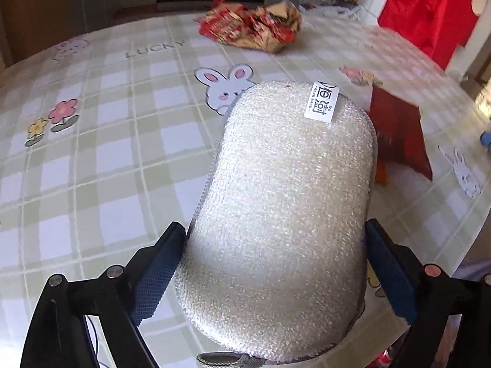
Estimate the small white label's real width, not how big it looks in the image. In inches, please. Roughly 0.6 in.
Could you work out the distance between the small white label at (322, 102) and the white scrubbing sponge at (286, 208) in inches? Roughly 2.4 in in a straight line.
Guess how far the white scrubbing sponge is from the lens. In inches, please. 3.9 in or so.
